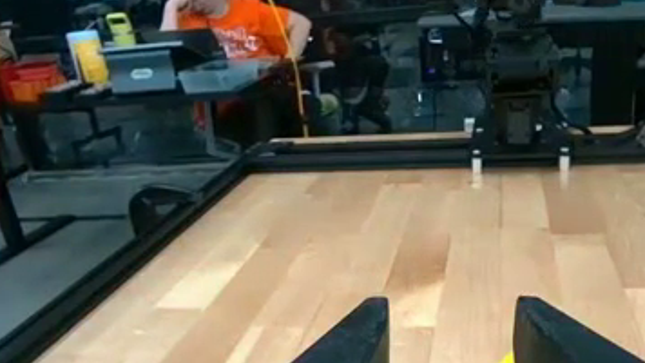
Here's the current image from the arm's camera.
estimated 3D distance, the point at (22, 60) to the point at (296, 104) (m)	1.1
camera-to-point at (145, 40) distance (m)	2.4
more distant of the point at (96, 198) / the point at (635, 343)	point at (96, 198)
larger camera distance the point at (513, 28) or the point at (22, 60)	point at (22, 60)
